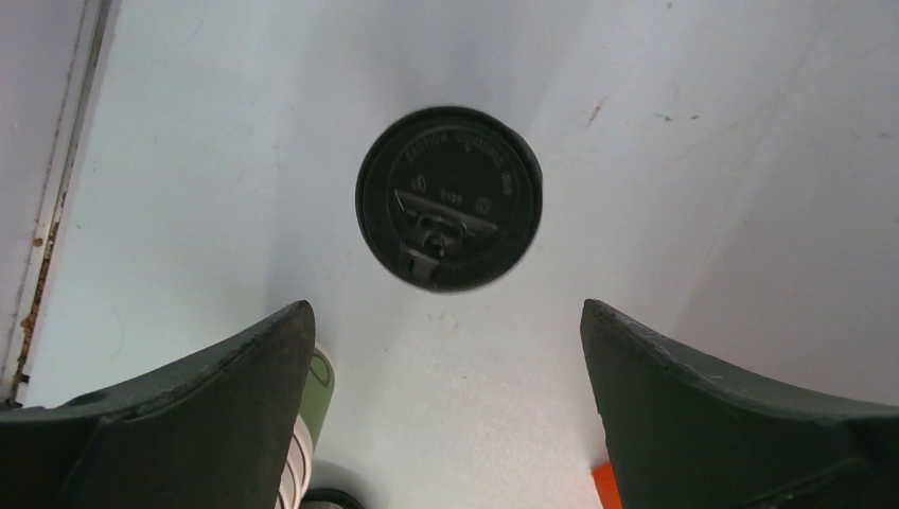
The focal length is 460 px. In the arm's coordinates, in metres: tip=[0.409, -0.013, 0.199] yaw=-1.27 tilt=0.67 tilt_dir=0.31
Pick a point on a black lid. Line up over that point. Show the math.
Black lid: pixel (447, 188)
Going straight down, the gripper lands at: (450, 263)
Error right in the picture ≈ -0.001 m
Error up in the picture ≈ 0.035 m
Picture right, in the arm's axes = (cos(yaw), sin(yaw)) = (cos(-1.27), sin(-1.27)) = (0.296, -0.955)
Picture up, in the arm's axes = (-sin(yaw), cos(yaw)) = (0.955, 0.296)
Move = error right × picture right + error up × picture up = -0.001 × (0.296, -0.955) + 0.035 × (0.955, 0.296) = (0.033, 0.011) m
Goal = tip + move = (0.409, -0.013) + (0.033, 0.011) = (0.442, -0.002) m
Length of the move = √(0.033² + 0.011²) = 0.035 m
Lined up before the move (within 0.02 m)? 0.035 ≥ 0.02, so no
